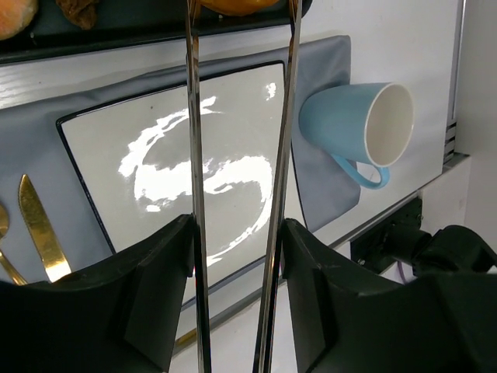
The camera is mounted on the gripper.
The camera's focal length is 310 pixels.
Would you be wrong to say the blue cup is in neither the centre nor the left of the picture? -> no
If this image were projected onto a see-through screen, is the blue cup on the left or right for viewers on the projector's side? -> right
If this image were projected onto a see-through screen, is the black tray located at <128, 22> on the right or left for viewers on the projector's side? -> left
